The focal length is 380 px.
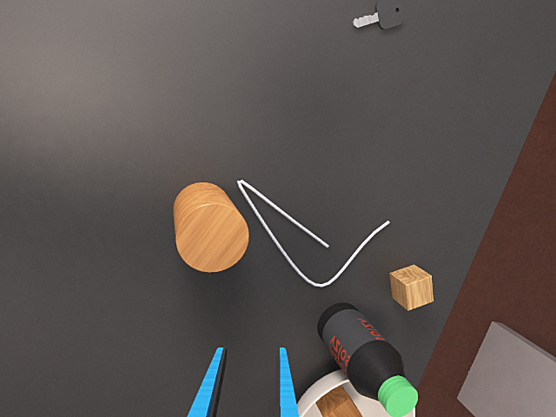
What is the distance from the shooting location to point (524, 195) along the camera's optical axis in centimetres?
161.2

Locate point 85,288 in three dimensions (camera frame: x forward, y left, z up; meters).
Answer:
(0.337, 0.171, -0.071)

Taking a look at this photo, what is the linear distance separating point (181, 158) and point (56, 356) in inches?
8.41

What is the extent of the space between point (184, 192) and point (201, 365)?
0.19 meters

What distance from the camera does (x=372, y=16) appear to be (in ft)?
1.13

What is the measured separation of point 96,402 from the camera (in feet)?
1.20

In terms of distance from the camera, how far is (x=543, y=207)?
65.36 inches

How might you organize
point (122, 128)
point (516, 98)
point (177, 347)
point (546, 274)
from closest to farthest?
point (122, 128), point (177, 347), point (516, 98), point (546, 274)

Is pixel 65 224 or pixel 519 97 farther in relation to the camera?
pixel 519 97

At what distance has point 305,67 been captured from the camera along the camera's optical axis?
0.34 m

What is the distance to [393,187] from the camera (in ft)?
1.31

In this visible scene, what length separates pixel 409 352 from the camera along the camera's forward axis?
46.6 centimetres

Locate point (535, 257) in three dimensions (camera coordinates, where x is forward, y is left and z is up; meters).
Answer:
(1.725, -1.173, -0.224)

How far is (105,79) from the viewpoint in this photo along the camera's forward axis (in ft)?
0.98

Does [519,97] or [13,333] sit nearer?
[13,333]

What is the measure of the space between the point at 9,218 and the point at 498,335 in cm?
192.7

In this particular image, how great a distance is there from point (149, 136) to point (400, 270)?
29.8cm
